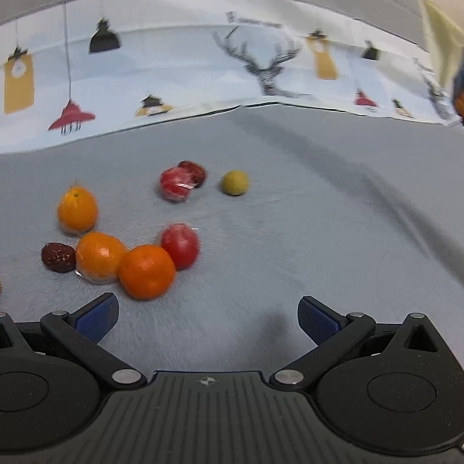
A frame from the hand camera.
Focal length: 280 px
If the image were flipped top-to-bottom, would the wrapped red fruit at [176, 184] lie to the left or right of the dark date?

Right.

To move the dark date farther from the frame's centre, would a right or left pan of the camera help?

Right.

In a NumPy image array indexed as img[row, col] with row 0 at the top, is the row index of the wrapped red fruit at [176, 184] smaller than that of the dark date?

Yes.

